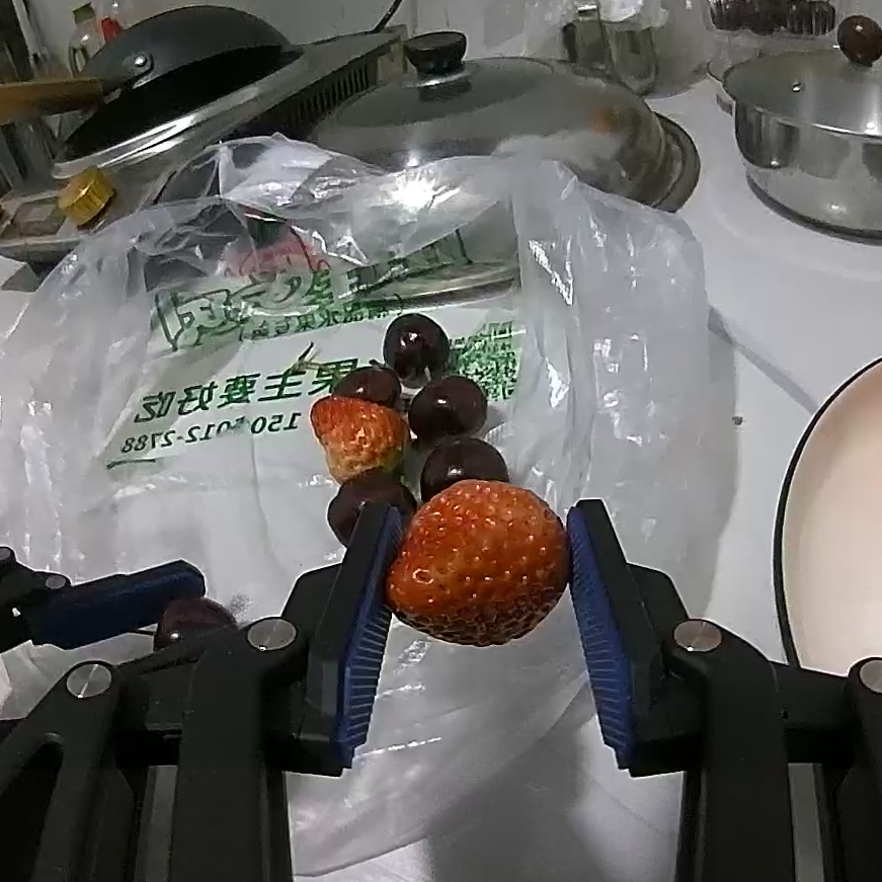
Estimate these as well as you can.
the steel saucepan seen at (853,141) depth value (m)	0.249
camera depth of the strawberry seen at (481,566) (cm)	10.1
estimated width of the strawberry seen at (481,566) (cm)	3.0
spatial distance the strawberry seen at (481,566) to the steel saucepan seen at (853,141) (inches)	10.6
